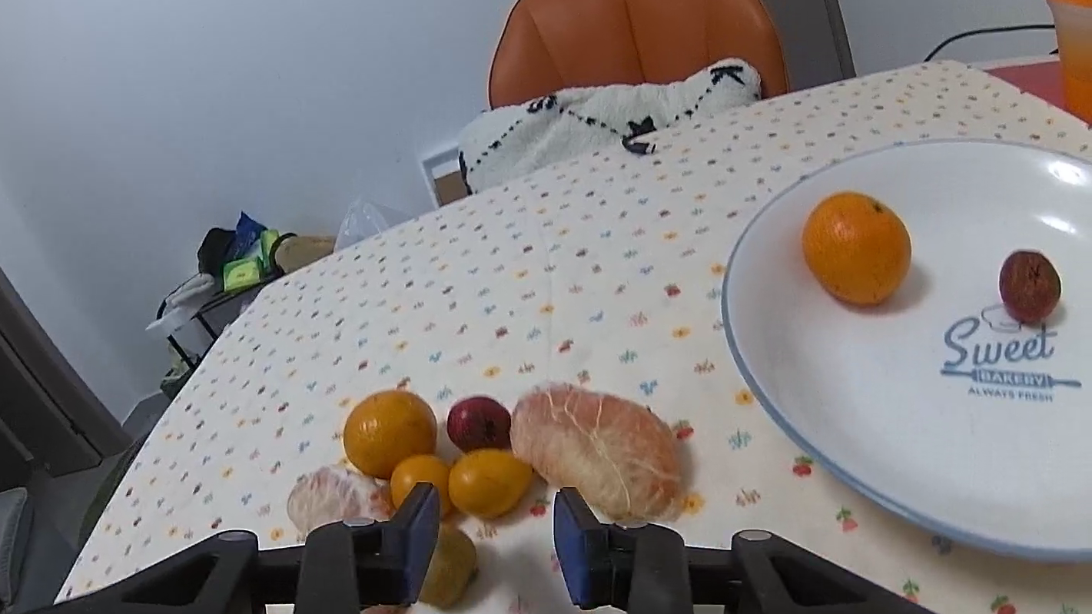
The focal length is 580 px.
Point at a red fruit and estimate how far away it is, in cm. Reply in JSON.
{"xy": [479, 423], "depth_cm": 21.5}
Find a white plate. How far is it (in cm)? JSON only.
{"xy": [957, 416], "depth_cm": 13.4}
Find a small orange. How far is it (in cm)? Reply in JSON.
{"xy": [854, 246], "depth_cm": 16.9}
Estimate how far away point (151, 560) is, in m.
0.262
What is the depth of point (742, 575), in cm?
8.0
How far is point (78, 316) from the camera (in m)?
2.184
